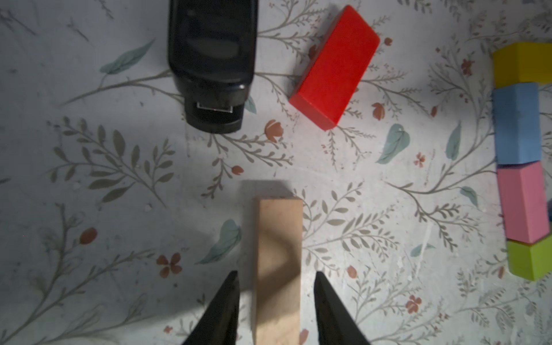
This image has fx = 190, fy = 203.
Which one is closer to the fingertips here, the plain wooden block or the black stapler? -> plain wooden block
